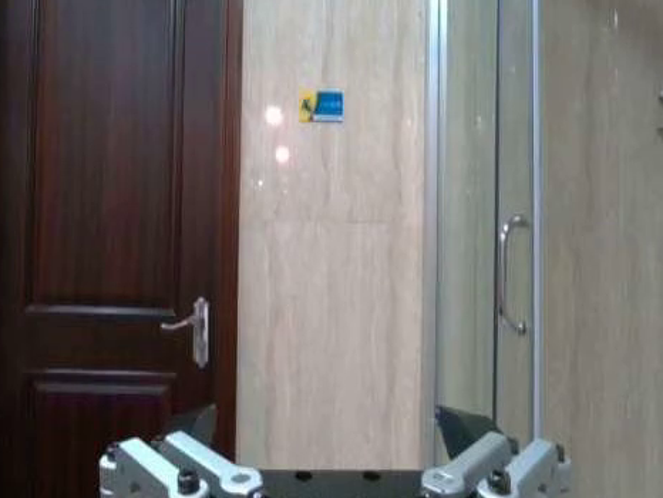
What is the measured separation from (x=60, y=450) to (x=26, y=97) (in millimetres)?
796

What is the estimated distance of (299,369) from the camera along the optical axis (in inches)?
50.30

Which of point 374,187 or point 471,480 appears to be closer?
point 471,480

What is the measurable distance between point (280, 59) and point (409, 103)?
0.38 metres

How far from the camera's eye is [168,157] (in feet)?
4.50

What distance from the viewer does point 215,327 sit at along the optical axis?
1.24m

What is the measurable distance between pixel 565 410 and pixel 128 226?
1.34 m

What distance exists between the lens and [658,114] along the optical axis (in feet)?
4.67

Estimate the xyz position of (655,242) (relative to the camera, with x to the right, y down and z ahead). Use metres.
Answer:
(0.953, -0.013, 1.411)

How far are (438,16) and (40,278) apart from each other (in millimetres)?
1299

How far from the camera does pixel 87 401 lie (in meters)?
1.30

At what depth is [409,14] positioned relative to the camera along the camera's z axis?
137.0cm

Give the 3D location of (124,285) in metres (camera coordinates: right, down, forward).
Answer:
(-0.617, 0.080, 1.335)

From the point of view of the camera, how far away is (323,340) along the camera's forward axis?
4.233 ft

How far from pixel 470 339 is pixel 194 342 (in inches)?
31.45

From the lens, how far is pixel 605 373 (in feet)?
4.52

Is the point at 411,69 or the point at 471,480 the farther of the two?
the point at 411,69

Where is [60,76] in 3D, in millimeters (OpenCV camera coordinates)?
(-820, -393, 1351)

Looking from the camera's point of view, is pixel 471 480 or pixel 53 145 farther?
pixel 53 145

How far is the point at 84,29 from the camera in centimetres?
136.7

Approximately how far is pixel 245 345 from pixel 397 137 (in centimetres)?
62.2
